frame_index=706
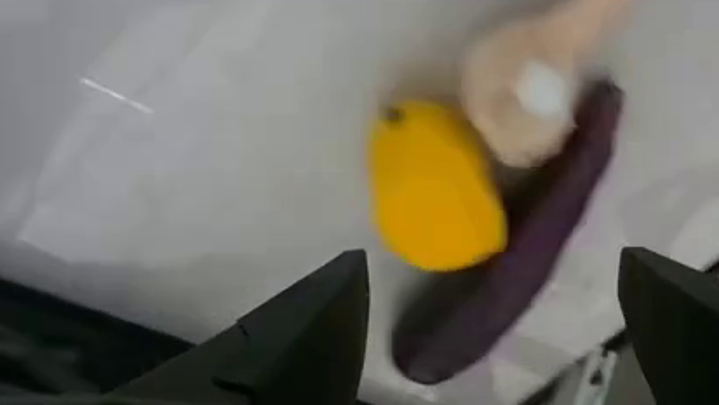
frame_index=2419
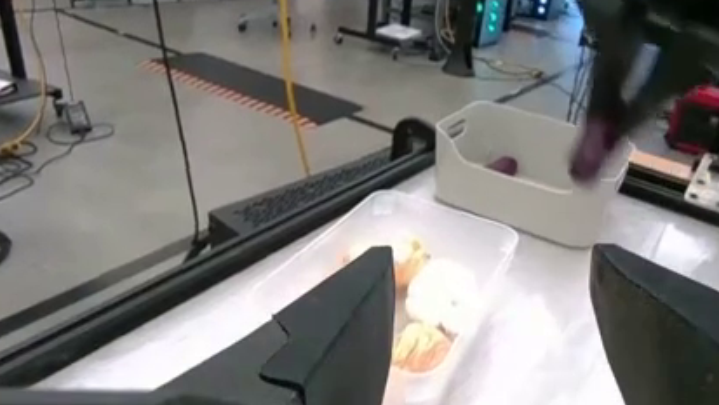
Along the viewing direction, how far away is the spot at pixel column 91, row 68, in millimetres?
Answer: 3647 mm
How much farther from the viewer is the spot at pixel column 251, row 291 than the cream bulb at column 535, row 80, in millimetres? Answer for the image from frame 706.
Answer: 117 mm
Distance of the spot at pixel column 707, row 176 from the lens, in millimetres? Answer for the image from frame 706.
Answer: 221 mm
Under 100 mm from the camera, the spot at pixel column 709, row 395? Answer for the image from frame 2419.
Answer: yes
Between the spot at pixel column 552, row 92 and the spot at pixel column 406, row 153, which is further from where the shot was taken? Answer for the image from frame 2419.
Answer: the spot at pixel column 552, row 92
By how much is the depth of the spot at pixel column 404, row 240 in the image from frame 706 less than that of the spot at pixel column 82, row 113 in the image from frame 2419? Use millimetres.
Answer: 2758 mm
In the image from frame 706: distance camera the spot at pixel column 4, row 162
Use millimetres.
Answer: 240 mm
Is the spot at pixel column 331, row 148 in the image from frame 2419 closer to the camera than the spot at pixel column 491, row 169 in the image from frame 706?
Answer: no
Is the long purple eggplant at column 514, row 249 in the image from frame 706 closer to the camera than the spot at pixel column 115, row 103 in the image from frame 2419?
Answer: yes
